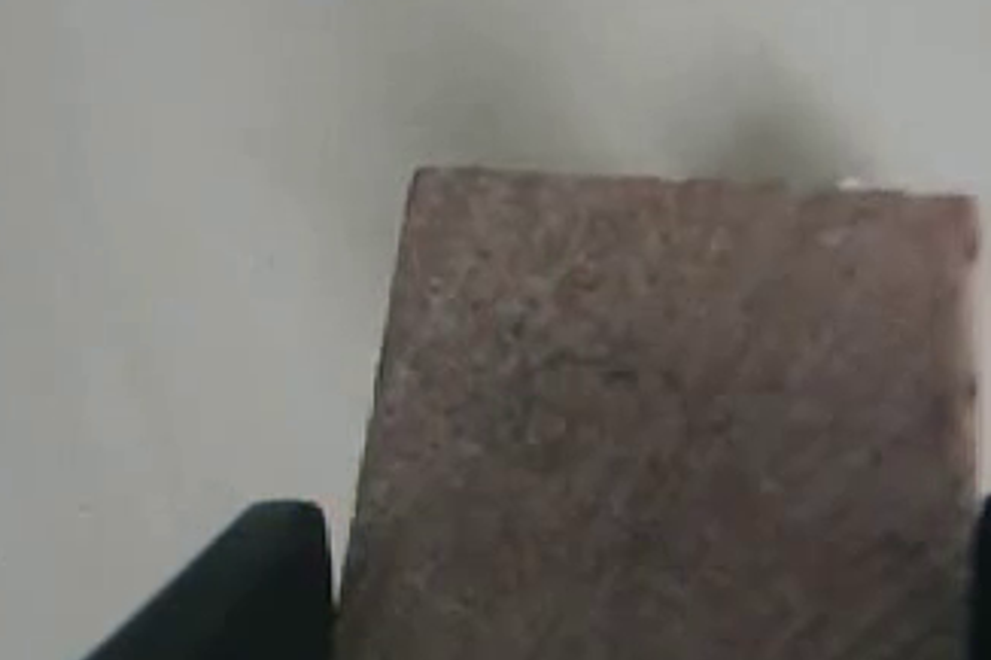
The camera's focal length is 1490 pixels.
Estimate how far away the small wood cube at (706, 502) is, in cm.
11.2
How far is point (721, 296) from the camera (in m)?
0.11
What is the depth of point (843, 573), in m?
0.11
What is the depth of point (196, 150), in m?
0.52
